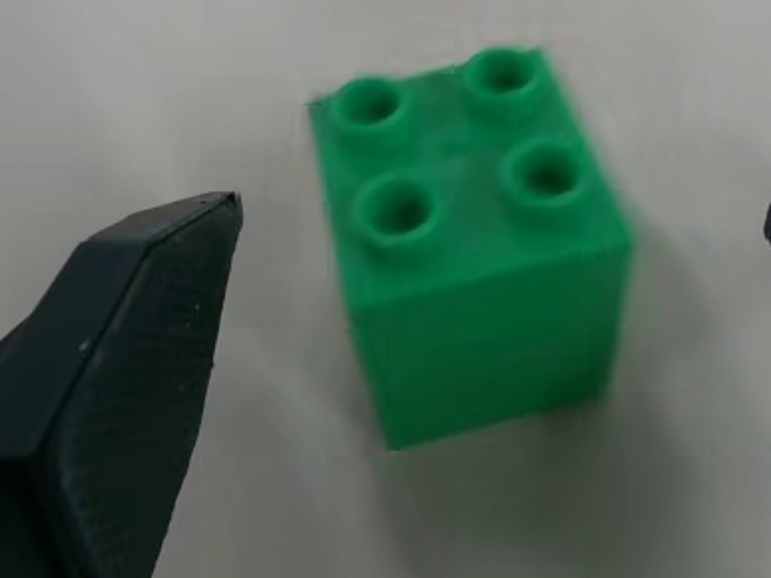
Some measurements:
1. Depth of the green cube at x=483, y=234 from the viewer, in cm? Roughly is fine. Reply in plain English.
In this image, the depth of the green cube at x=483, y=234 is roughly 9 cm.
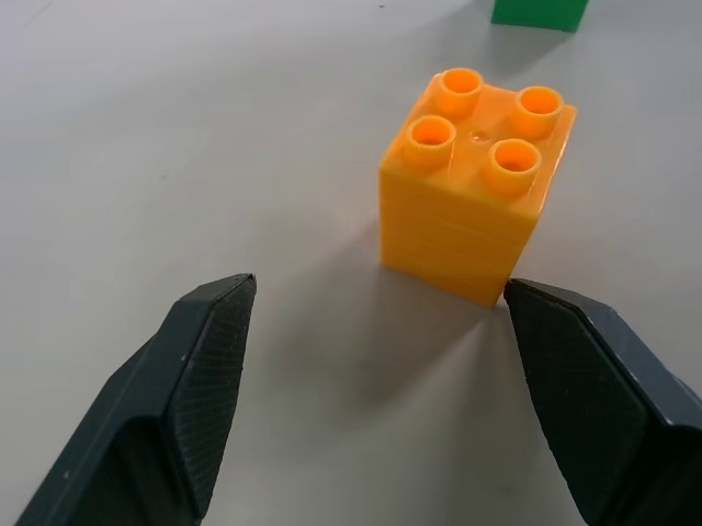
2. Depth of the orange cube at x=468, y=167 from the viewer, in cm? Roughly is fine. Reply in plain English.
In this image, the depth of the orange cube at x=468, y=167 is roughly 9 cm.
